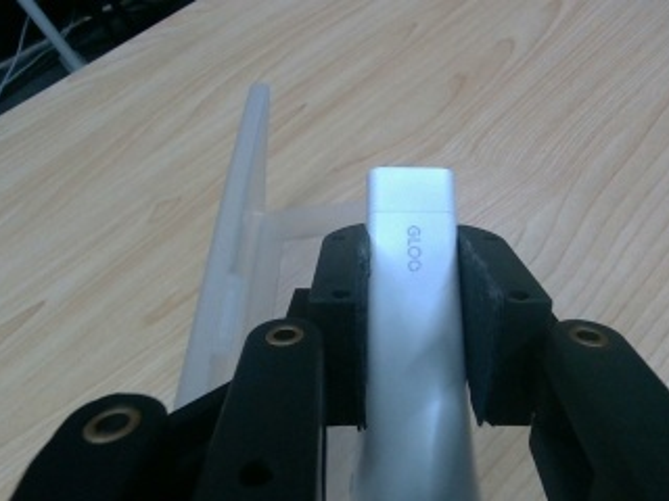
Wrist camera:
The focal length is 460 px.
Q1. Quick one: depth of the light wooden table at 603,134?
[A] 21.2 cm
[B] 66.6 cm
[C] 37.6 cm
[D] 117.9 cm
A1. A

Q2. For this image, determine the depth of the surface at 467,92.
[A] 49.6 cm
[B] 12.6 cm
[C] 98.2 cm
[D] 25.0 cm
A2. D

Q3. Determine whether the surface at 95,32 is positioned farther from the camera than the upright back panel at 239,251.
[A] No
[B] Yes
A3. B

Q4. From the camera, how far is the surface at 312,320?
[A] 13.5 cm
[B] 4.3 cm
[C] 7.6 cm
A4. C

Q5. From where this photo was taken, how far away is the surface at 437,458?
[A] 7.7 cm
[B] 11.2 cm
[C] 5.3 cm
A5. A

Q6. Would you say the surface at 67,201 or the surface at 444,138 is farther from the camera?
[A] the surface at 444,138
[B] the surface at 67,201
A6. B

